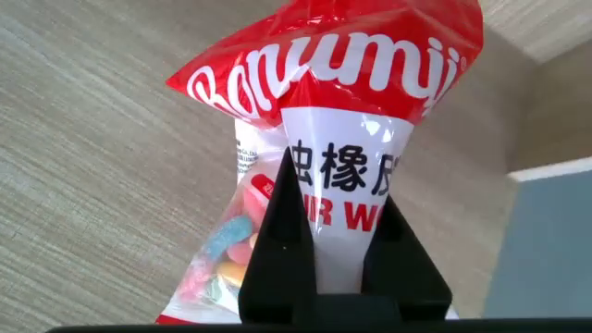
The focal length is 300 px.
- I need to know which of the spot at pixel (200, 26) and the spot at pixel (82, 292) is farther from the camera.
(A) the spot at pixel (200, 26)
(B) the spot at pixel (82, 292)
- (A)
- Quick one: depth of the wood-grain counter near (92, 139)?
(A) 20.5 cm
(B) 63.9 cm
(C) 36.2 cm
(D) 11.6 cm
- (A)
- what depth is the spot at pixel (97, 37) at
(A) 22.0 cm
(B) 35.9 cm
- (A)
